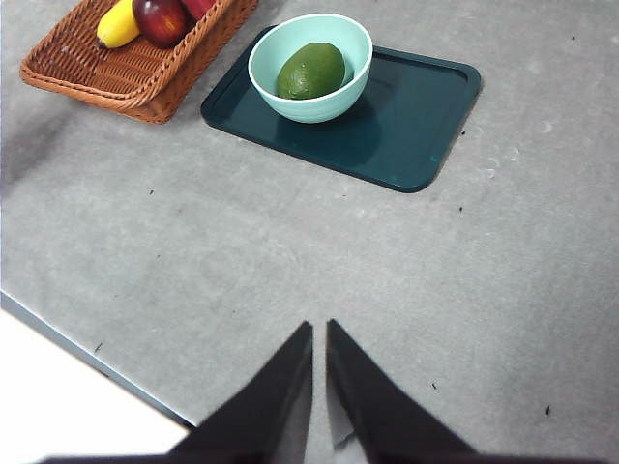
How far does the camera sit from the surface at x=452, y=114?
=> 42.2 cm.
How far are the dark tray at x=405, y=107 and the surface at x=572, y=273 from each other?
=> 21.5 cm.
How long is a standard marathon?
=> A standard marathon is about 42.2 kilometres long.
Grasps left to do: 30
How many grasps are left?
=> 30 grasps
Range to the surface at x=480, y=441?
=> 29.1 cm.
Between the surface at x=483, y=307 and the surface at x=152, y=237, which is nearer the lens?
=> The surface at x=483, y=307.
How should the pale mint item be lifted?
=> Keep it level, grip gently
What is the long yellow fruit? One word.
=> Banana
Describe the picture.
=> A gripper hangs over a grey surface with a mint bowl of green produce on a dark tray and a woven basket of fruit beside it.
